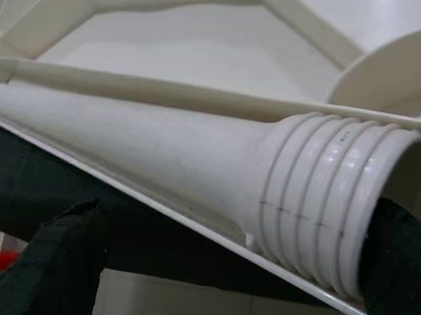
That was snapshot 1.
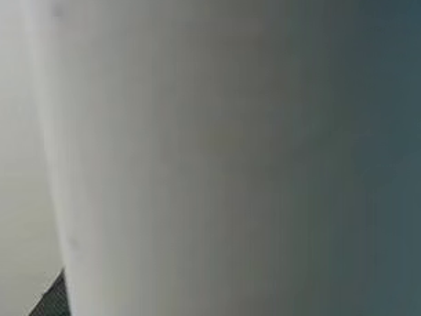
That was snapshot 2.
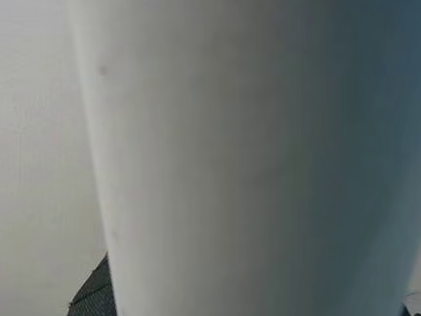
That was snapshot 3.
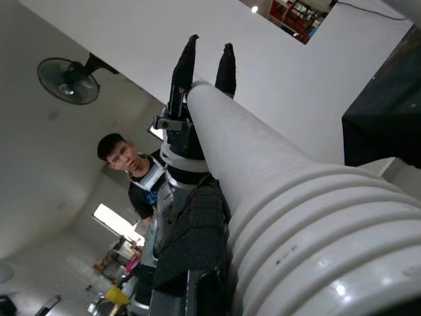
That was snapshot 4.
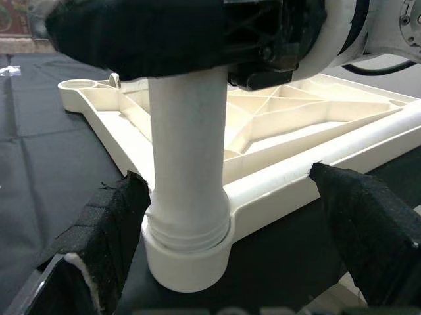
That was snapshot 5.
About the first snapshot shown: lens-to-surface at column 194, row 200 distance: 0.125 m
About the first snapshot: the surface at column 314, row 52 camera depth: 0.136 m
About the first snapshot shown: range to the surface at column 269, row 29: 0.151 m
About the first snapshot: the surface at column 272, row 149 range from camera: 0.090 m
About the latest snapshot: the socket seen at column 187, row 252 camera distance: 0.135 m
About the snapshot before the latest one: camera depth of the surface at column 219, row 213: 0.076 m
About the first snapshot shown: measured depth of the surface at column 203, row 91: 0.141 m
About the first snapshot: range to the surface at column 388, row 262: 0.075 m
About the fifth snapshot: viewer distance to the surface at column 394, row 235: 0.062 m
